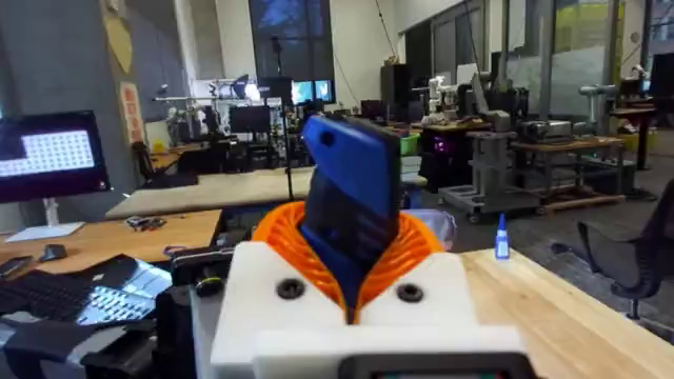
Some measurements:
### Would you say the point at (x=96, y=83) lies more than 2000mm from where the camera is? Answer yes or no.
yes

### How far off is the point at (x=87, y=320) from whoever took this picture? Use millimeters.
~734mm

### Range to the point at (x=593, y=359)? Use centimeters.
~60cm

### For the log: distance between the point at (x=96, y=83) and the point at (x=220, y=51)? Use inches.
~162in

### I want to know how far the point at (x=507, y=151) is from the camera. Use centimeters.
~397cm

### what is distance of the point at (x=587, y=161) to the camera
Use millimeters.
~4315mm

